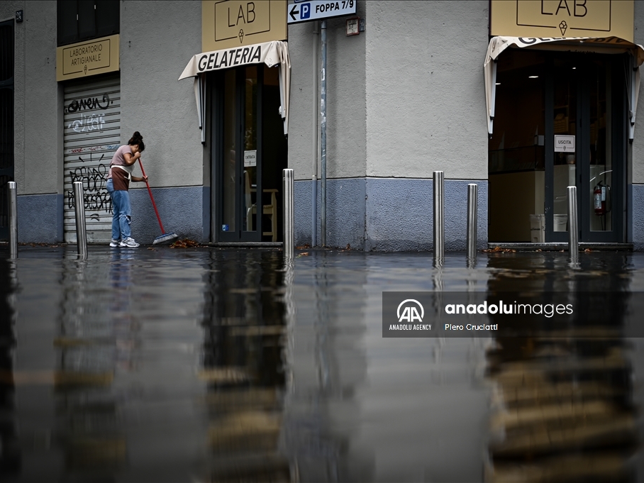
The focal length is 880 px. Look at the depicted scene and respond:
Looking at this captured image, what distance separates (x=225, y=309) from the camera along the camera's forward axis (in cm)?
503

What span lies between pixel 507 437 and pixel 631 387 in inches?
34.2

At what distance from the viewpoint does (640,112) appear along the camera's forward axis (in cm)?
1506

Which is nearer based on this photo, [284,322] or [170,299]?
[284,322]

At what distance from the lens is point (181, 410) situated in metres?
2.40

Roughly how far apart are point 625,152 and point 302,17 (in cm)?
607

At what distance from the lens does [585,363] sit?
325 centimetres

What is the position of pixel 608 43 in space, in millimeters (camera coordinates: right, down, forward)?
(4734, -3273, 14509)

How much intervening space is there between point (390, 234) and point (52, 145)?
8.98 meters

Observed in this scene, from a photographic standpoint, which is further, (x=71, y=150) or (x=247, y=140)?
(x=71, y=150)

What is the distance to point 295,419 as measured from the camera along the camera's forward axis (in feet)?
7.59

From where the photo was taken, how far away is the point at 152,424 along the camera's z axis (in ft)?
7.34

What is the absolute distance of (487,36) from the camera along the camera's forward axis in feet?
47.2

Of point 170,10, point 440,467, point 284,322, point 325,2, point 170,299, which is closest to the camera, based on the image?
point 440,467

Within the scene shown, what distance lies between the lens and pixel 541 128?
1558cm

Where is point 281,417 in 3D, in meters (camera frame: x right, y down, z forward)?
(-0.11, 0.47, 2.33)

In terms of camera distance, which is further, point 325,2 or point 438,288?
point 325,2

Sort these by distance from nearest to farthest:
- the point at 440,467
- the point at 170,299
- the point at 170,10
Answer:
the point at 440,467, the point at 170,299, the point at 170,10

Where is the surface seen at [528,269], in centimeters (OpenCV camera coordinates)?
(210, 28, 890)

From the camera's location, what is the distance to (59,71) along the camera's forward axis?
18.8m

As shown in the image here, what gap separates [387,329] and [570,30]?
1176cm

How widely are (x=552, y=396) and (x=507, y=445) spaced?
0.61 m

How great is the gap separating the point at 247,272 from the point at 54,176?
1203 cm
